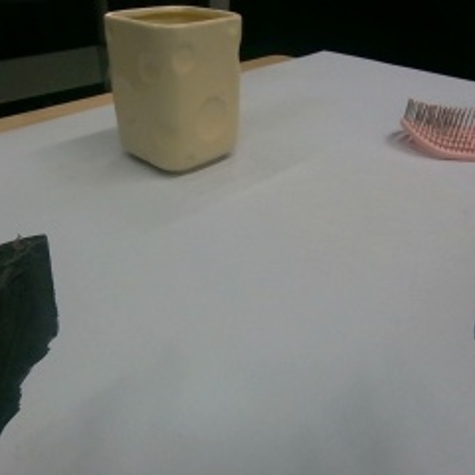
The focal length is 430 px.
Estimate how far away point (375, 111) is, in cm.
47.8
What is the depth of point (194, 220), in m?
0.291
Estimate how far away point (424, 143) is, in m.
0.385
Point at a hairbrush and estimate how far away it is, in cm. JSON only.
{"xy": [474, 127], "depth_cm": 39.7}
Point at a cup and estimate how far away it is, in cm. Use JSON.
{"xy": [177, 84], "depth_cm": 29.8}
